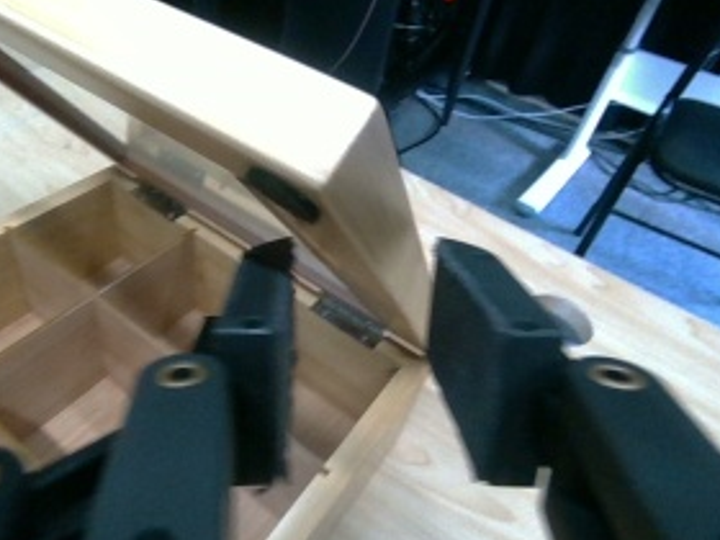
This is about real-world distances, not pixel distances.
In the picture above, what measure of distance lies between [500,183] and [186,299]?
4.969ft

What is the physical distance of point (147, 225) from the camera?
0.329m

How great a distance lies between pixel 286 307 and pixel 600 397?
0.137 feet

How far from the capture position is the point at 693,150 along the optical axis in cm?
108.2

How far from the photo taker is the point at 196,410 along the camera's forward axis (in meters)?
0.061

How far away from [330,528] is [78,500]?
0.698 feet

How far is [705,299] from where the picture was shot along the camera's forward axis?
150.0 cm

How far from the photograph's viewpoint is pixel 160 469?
5.3 centimetres

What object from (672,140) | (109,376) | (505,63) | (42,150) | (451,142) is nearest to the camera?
(109,376)

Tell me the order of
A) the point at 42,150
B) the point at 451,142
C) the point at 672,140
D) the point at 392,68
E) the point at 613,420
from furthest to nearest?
the point at 451,142 > the point at 392,68 > the point at 672,140 > the point at 42,150 > the point at 613,420

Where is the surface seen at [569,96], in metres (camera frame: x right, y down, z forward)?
(0.752, -0.629, 2.083)

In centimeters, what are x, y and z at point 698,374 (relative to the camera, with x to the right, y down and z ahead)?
(23.5, 7.3, 41.4)

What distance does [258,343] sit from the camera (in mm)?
71

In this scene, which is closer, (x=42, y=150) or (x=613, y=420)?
(x=613, y=420)

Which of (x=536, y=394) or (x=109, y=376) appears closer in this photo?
(x=536, y=394)

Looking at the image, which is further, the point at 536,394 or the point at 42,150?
the point at 42,150

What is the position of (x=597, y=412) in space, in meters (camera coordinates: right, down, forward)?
(0.026, 0.016, 0.065)

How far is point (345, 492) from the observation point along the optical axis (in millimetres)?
233

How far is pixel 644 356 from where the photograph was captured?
417 millimetres

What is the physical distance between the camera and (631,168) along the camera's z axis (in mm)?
1124

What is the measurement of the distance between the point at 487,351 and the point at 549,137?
2.084m

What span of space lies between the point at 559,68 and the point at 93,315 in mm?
2104

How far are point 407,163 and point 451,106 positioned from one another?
0.206m
